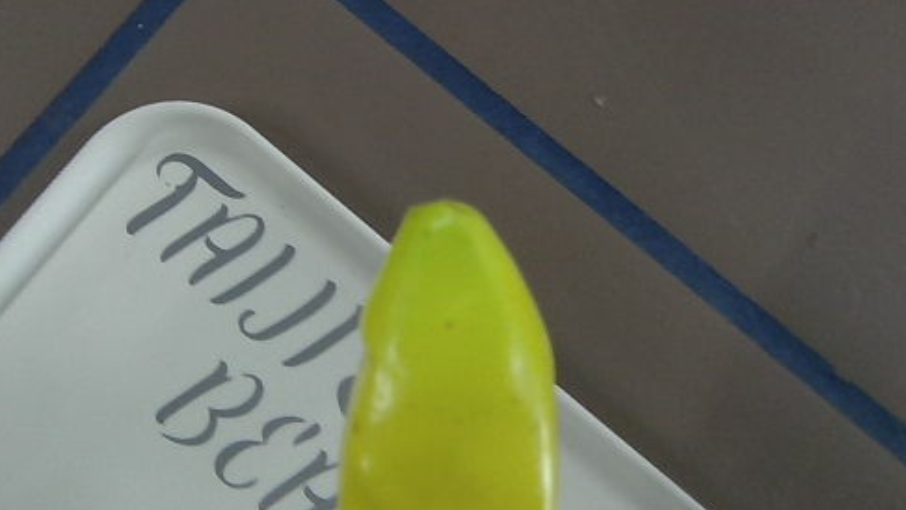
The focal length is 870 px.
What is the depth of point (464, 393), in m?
0.124
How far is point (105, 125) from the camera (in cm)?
27.2
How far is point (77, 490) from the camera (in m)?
0.253
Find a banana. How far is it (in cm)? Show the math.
Position in the image: (451, 430)
Edge pixels: (354, 388), (553, 388)
Apparent span = 553 − 354 = 199 px
True span ≈ 3.0 cm
Depth = focal length × true span / apparent span = 870 × 3.0 / 199 = 13.1 cm
